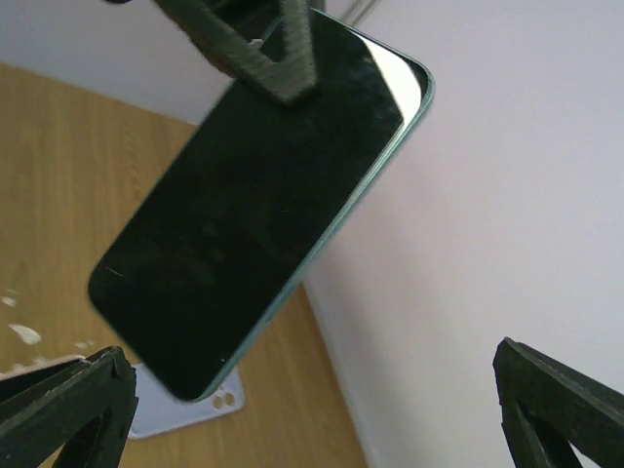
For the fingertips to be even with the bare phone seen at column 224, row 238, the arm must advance 2.1 in.
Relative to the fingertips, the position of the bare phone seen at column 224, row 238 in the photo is higher.
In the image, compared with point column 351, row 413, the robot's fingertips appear higher.
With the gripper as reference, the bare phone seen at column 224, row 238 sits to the left.
